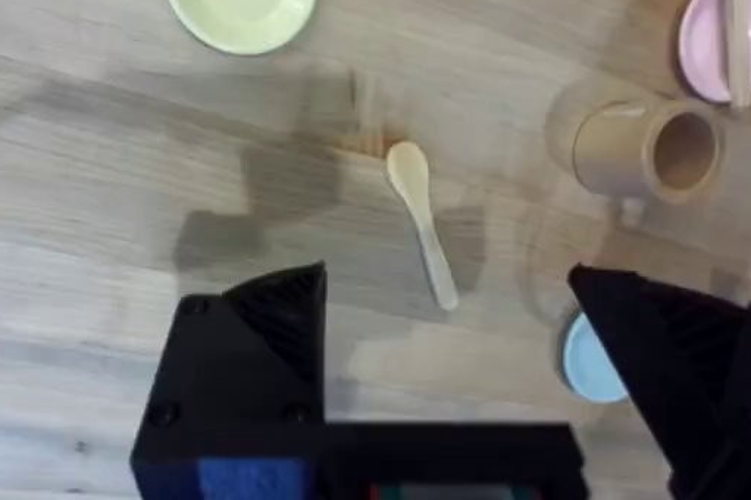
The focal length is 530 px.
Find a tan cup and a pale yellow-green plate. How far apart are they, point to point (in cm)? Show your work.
Tan cup: pixel (648, 146), depth ≈ 29.7 cm
Pale yellow-green plate: pixel (243, 9), depth ≈ 28.4 cm
Gap across the image ≈ 23.4 cm
Depth gap = 29.7 − 28.4 = 1.3 cm
Straight-line distance = √(gap across the image² + depth gap²) = √(23.4² + 1.3²) = 23.4 cm
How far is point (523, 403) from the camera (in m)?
0.375
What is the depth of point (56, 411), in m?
0.298
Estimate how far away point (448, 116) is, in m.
0.327
